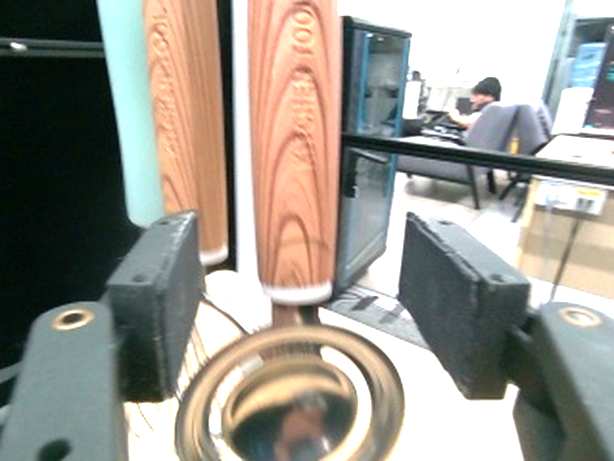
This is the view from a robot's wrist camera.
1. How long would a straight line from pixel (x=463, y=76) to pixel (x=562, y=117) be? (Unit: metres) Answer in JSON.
{"result_m": 1.06}
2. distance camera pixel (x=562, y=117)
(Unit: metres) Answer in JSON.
{"result_m": 4.20}
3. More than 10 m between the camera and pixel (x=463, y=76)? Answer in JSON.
{"result": false}
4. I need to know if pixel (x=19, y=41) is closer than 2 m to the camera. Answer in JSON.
{"result": true}
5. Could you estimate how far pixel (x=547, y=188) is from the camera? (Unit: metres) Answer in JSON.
{"result_m": 1.38}
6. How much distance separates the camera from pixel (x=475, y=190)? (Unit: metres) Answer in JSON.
{"result_m": 3.08}
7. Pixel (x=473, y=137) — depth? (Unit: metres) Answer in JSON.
{"result_m": 3.08}
